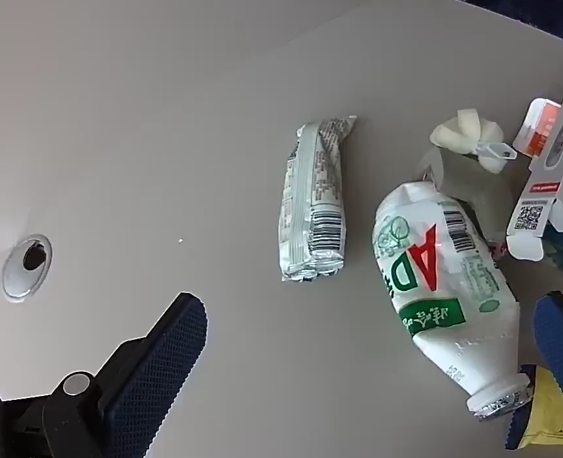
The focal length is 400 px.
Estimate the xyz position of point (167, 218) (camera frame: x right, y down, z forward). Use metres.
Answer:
(-0.087, -0.007, 0.295)

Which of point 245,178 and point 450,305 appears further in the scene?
point 245,178

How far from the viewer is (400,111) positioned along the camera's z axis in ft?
1.050

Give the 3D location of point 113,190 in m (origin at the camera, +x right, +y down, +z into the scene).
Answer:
(-0.147, -0.030, 0.323)

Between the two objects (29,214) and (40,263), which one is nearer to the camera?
(40,263)

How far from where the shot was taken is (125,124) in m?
0.339

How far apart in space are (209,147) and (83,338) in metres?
0.183

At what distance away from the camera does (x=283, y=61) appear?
393 mm

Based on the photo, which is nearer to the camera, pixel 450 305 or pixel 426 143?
pixel 450 305

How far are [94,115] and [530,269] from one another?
0.355 m

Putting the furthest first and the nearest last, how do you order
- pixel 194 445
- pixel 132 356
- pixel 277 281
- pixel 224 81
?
pixel 224 81 > pixel 277 281 > pixel 194 445 > pixel 132 356

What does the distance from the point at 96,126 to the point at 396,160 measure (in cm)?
25.6

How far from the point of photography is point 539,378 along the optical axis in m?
0.159

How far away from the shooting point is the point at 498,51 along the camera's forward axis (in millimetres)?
355

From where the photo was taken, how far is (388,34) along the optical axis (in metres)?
0.399

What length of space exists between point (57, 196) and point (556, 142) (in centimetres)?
39.3

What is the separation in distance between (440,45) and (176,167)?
299mm

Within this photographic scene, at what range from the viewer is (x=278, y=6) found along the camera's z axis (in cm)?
37.5

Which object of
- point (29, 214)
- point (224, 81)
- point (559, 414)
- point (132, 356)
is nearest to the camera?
point (132, 356)

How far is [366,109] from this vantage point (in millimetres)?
328

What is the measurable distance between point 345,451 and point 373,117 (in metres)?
0.255

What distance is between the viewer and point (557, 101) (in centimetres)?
29.6

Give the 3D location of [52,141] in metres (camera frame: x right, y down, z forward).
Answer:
(-0.199, -0.066, 0.295)
